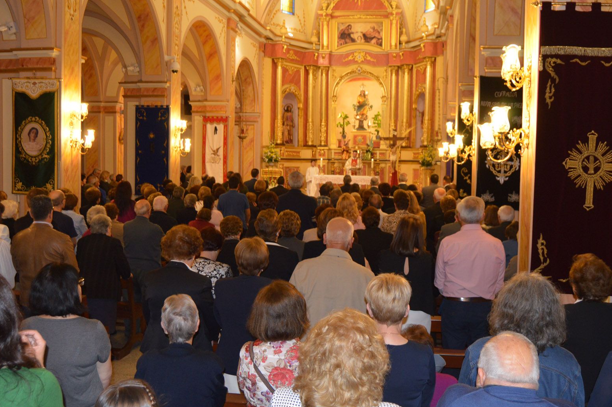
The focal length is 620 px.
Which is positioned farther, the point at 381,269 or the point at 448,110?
the point at 448,110

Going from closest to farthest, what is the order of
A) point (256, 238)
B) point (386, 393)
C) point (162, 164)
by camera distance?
point (386, 393) < point (256, 238) < point (162, 164)

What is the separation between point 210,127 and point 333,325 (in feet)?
60.9

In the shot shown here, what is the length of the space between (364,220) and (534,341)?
3.75 meters

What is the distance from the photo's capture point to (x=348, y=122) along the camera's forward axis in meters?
28.3

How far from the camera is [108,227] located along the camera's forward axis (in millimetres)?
6094

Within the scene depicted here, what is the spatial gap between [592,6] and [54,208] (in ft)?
20.0

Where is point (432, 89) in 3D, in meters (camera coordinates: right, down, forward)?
(5.23, -4.72, 25.69)

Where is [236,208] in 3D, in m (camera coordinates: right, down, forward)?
(-0.96, 0.07, 8.60)

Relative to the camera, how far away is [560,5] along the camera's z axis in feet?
17.1

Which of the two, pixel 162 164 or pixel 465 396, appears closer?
pixel 465 396

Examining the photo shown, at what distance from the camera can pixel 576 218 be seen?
17.4 feet

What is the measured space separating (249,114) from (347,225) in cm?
2087

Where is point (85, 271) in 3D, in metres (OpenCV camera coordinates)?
(-2.10, 0.65, 5.97)

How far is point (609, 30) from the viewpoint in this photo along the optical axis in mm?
5207

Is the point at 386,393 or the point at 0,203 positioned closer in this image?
the point at 386,393

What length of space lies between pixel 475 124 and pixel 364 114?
1855 cm

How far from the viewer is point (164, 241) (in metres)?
4.54

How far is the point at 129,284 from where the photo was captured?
6.85 metres

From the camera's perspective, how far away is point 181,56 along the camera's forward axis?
2035 cm

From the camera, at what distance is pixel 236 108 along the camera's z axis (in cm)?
2541

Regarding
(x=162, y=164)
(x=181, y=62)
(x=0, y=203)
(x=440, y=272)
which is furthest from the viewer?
(x=181, y=62)

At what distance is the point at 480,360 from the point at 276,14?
2608 centimetres
